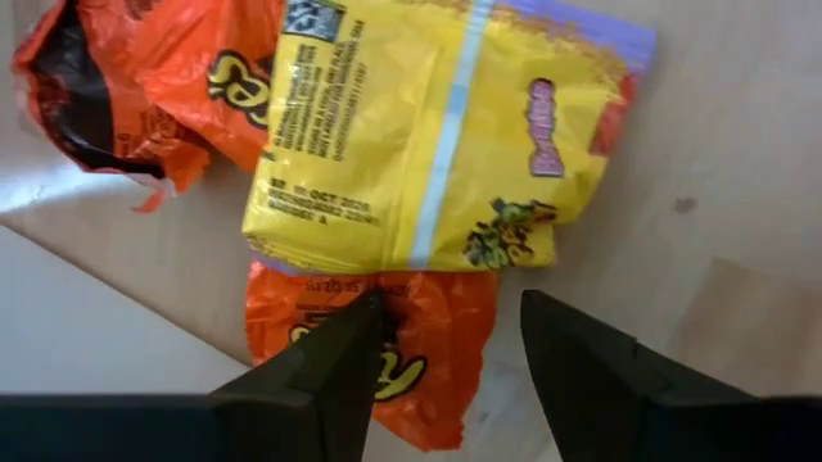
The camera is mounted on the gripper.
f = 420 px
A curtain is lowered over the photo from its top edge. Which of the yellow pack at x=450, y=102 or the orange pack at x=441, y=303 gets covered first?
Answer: The yellow pack.
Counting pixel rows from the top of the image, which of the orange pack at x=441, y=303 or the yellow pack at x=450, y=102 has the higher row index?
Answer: The orange pack.
